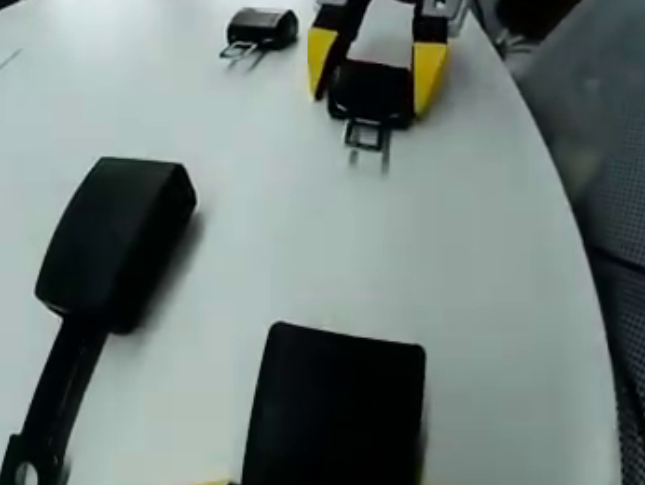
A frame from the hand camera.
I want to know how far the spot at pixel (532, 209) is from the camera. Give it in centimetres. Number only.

20.2

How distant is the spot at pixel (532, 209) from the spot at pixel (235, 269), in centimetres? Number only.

16.3

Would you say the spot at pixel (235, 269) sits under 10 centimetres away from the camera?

no

